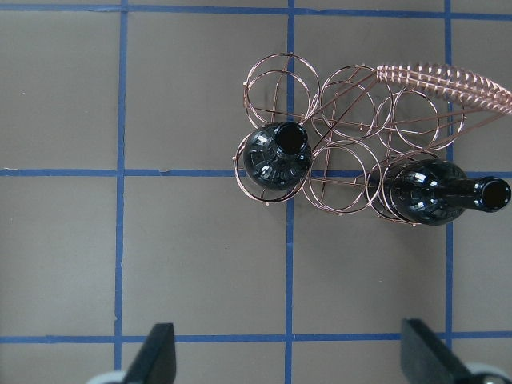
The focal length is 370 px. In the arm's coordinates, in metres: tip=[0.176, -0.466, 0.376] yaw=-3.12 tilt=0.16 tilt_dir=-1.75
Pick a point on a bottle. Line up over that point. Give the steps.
Bottle: pixel (278, 150)
Going straight down, the gripper lands at: (259, 248)
Offset right in the image ~ 0.008 m
Offset up in the image ~ 0.099 m
Image right, in the arm's axes = (cos(yaw), sin(yaw)) = (cos(-3.12), sin(-3.12)) = (-1.000, -0.022)
Image up, in the arm's axes = (-sin(yaw), cos(yaw)) = (0.022, -1.000)
Move = offset right * image right + offset up * image up = 0.008 * (-1.000, -0.022) + 0.099 * (0.022, -1.000) = (-0.006, -0.099) m
Goal = tip + move = (0.176, -0.466) + (-0.006, -0.099) = (0.170, -0.565) m
Length of the move = sqrt((-0.006)**2 + (-0.099)**2) = 0.099 m
Lined up before the move (within 0.02 m)? 0.099 >= 0.02, so no
